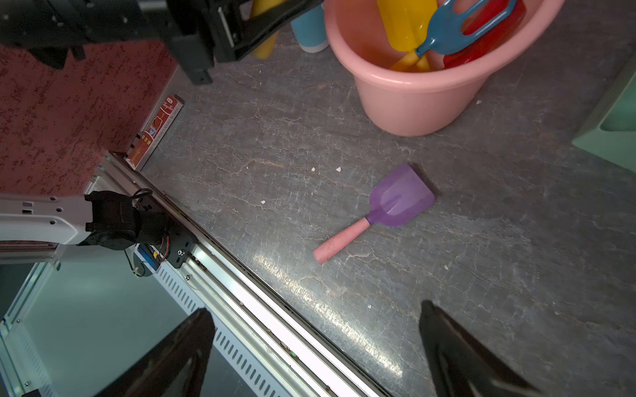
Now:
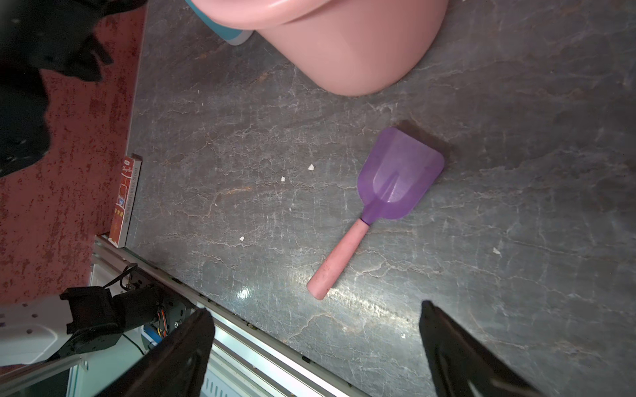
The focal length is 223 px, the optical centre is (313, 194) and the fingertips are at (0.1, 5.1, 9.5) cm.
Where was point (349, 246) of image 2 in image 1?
[352, 234]
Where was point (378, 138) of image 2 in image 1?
[394, 168]
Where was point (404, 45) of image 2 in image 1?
[435, 120]
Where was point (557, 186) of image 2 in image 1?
[492, 239]
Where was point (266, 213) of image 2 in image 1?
[291, 189]
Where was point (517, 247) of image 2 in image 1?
[459, 268]
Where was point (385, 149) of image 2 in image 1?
[398, 177]
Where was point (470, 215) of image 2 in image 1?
[438, 240]
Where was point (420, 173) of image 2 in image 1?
[415, 201]
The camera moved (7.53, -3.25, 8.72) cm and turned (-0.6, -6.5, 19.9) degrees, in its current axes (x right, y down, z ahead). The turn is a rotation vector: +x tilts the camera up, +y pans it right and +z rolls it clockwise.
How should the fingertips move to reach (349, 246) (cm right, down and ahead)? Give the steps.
Same point in image 1: (352, 234)
Lens distortion: small
Corrected for the turn = (352, 234) rotated by (0.6, 6.5, -19.9) degrees = (389, 212)
Shift in x = 389 - 349 = 40 px
Pixels from centre = 389 - 313 = 76 px
Depth = (focal length * move right - pixels from centre * move ahead) / shift = (223 * 7.53 - 76 * 8.72) / 40 = (1679.19 - 662.72) / 40 = 1016.47 / 40 = 25.4 cm
Right of the camera ≈ 4.1 cm
Down from the camera ≈ 5.6 cm
Offset = (right, down, depth) - fingertips = (4.1, 5.6, 25.4) - (0.1, 5.1, 9.5) = (4.0, 0.5, 15.9) cm
Between the fingers? no
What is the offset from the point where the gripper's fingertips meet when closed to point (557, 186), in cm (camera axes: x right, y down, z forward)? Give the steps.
Same point in image 1: (492, 239)
Lens distortion: small, but non-square pixels can throw off triangulation
Estimated depth ≈ 19.6 cm
Right of the camera = (x - centre x) * depth / focal length = (557 - 313) * 19.6 / 223 = 21.4 cm
Down from the camera = (y - centre y) * depth / focal length = (186 - 194) * 19.6 / 223 = -0.7 cm
Offset = (right, down, depth) - fingertips = (21.4, -0.7, 19.6) - (0.1, 5.1, 9.5) = (21.3, -5.8, 10.1) cm
Between the fingers? no
